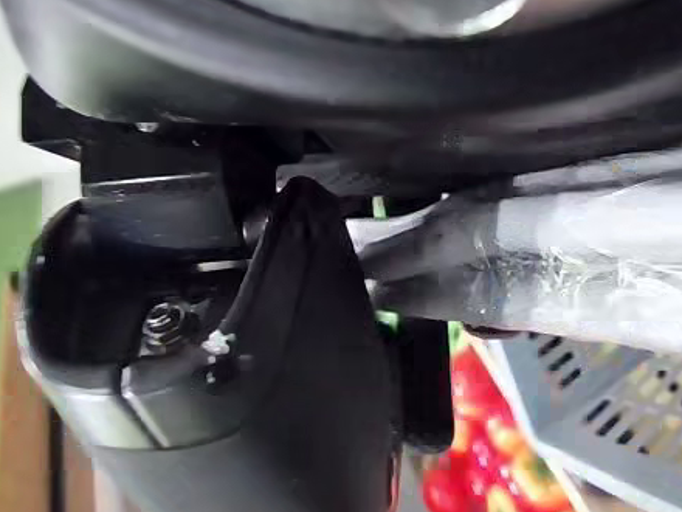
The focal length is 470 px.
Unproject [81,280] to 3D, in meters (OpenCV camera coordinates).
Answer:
(-0.034, 0.003, 0.065)

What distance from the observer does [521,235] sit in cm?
6.9

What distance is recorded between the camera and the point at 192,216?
0.210 feet

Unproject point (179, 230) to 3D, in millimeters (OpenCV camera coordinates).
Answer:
(-22, -3, 66)

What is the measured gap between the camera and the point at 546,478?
1.516ft

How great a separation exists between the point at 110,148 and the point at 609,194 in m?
0.066

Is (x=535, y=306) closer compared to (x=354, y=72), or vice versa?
(x=354, y=72)

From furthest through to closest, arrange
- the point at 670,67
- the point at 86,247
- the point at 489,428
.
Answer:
the point at 489,428 > the point at 86,247 > the point at 670,67

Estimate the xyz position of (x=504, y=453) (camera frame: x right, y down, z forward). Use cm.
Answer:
(18.9, 22.8, 52.1)

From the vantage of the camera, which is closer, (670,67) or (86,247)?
(670,67)

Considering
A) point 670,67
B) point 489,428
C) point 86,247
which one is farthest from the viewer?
point 489,428

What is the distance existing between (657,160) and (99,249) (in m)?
0.076

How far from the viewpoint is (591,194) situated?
61 mm

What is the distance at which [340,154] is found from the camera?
68 millimetres

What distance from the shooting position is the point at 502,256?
73mm

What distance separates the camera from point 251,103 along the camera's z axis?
0.178ft

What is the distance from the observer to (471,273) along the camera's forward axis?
3.11 inches

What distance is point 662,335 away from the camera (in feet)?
0.187

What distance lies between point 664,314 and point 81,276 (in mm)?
77

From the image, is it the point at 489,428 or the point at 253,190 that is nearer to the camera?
the point at 253,190

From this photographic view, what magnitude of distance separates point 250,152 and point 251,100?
1.2 centimetres

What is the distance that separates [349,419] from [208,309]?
28mm
